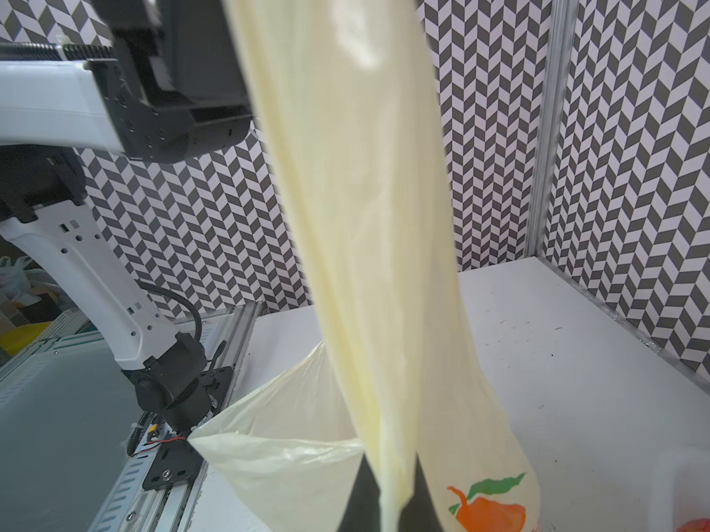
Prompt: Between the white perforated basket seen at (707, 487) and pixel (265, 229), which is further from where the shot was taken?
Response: pixel (265, 229)

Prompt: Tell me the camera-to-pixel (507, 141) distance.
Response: ~65.4 cm

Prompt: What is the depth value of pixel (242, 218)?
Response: ~70.4 cm

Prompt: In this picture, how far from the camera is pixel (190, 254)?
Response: ~73.1 cm

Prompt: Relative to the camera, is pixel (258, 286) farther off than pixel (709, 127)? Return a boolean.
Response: true

